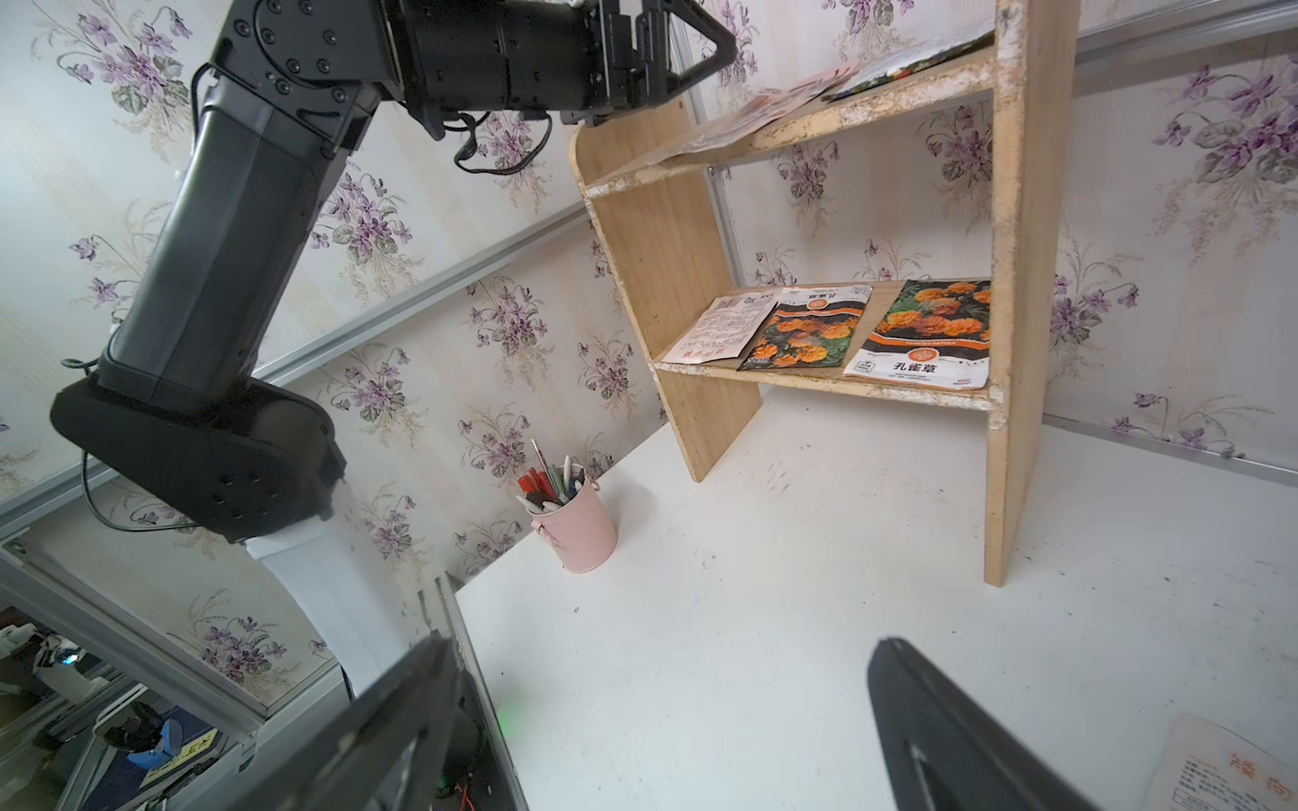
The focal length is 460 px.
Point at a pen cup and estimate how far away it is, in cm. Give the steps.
Position in the image: (579, 530)
Edges: (554, 550), (605, 510)
Apparent size = √((605 − 554)² + (550 − 510)²) = 65 px
Real size ≈ 8.5 cm
Distance = focal length × real size ÷ apparent size = 460 × 8.5 ÷ 65 = 60.2 cm
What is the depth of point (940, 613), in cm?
44.7
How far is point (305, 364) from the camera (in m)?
0.573
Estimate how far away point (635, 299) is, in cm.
57.2
